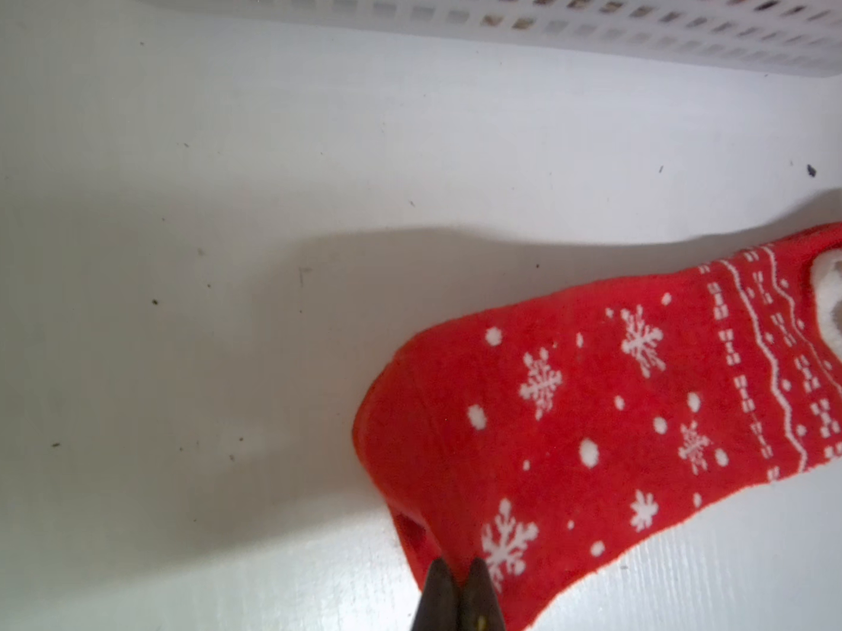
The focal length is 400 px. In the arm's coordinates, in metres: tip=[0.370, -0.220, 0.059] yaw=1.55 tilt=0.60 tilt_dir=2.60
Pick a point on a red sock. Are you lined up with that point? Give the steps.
Red sock: pixel (630, 418)
Where the gripper would land if lowered straight down: (445, 555)
Gap right in the image ≈ 0.068 m
Gap up in the image ≈ 0.030 m
Image right, in the arm's axes = (cos(yaw), sin(yaw)) = (cos(1.55), sin(1.55)) = (0.021, 1.000)
Image up, in the arm's axes = (-sin(yaw), cos(yaw)) = (-1.000, 0.021)
Move = gap right × image right + gap up × image up = 0.068 × (0.021, 1.000) + 0.030 × (-1.000, 0.021) = (-0.029, 0.069) m
Goal = tip + move = (0.370, -0.220) + (-0.029, 0.069) = (0.341, -0.151) m
Distance to move = √((-0.029)² + 0.069²) = 0.075 m
Lined up (within 0.02 m)? 0.075 ≥ 0.02, so no
